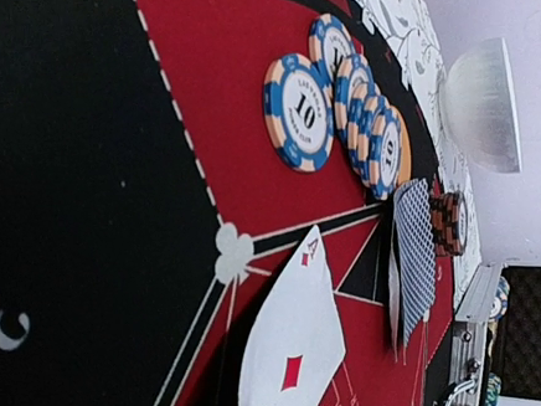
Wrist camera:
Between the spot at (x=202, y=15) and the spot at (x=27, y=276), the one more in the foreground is the spot at (x=27, y=276).
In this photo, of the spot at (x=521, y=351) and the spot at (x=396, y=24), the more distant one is the spot at (x=521, y=351).
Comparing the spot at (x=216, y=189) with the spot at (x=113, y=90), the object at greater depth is the spot at (x=216, y=189).
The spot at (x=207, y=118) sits ten centimetres from the camera.
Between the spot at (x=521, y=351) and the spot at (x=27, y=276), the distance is sixty-one centimetres.
